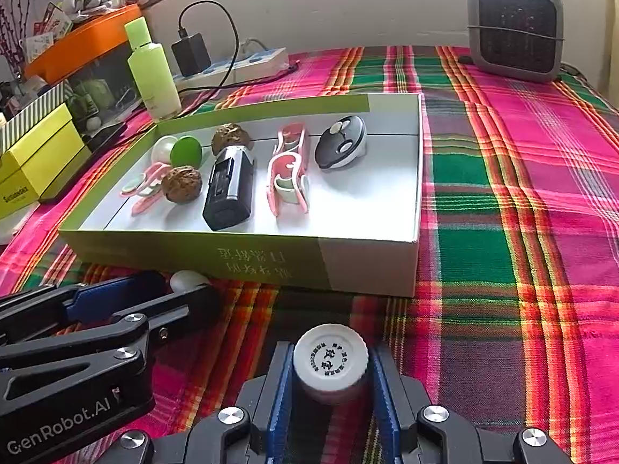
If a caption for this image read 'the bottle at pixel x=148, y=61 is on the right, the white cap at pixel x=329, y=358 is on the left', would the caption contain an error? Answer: yes
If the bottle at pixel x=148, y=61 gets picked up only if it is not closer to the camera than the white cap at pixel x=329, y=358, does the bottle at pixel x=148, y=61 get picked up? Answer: yes
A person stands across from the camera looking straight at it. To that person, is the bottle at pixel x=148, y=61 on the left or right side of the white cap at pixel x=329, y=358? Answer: right
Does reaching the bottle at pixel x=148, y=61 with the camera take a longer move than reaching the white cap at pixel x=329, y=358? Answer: yes
